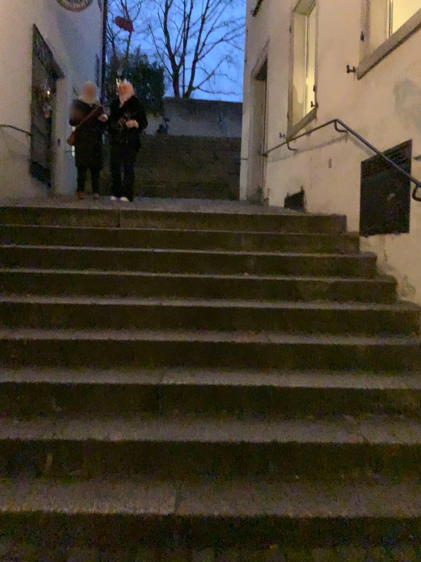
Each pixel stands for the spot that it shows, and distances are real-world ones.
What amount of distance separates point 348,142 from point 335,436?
2.79 meters

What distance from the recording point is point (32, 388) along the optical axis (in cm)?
247

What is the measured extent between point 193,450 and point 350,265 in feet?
6.79

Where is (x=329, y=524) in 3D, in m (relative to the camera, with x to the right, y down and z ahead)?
(0.47, 0.98, 1.84)

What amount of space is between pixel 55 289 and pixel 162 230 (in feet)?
3.54

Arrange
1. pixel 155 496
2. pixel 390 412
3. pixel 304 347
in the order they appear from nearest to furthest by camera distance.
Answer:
pixel 155 496, pixel 390 412, pixel 304 347

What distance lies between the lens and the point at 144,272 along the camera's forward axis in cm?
342

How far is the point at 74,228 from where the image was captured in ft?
12.9

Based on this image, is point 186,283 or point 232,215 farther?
point 232,215

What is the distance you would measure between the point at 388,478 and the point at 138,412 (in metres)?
1.19

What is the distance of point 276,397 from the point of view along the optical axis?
246 centimetres

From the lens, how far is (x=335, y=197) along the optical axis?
4.41 meters

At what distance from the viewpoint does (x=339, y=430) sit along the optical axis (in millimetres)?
2260

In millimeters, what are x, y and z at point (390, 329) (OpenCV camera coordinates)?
(1159, 349, 3002)

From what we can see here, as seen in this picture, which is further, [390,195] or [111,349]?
[390,195]

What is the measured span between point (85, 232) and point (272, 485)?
261 centimetres

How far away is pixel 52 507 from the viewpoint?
1846 mm

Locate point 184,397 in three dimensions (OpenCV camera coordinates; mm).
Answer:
(-133, 639, 2443)

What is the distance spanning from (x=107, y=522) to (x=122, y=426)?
46 cm

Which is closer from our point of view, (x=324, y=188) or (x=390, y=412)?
(x=390, y=412)

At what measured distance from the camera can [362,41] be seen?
4.08 metres

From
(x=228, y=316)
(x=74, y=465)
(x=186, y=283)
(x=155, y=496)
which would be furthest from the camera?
(x=186, y=283)

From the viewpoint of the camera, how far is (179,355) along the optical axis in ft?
8.88
